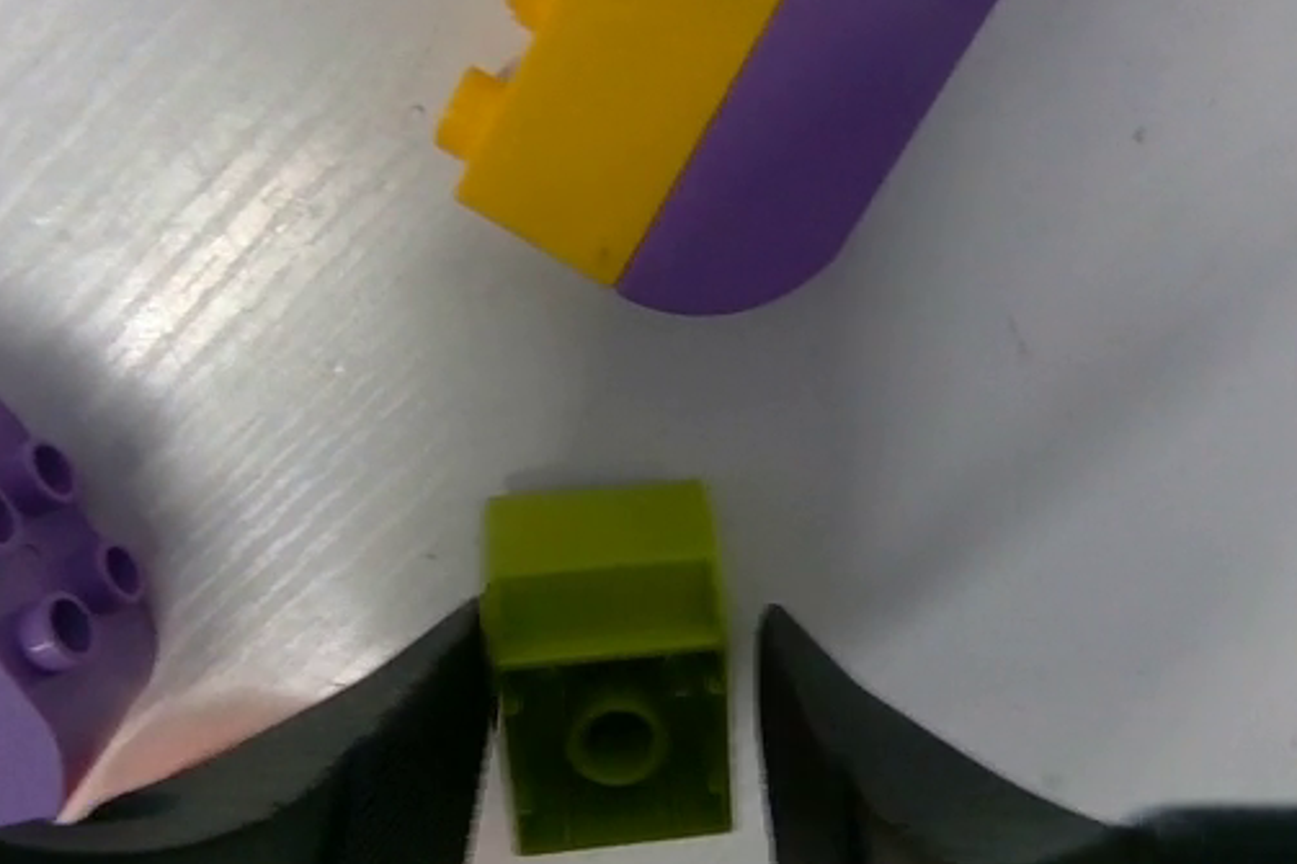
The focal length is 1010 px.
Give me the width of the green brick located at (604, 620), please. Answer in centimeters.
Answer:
2.9cm, roughly.
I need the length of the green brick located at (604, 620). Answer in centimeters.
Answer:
Roughly 4.9cm at its longest.
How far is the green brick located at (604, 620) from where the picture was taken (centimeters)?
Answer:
Depth: 12.8cm.
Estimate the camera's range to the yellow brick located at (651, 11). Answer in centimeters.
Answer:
It's 9.7cm away.
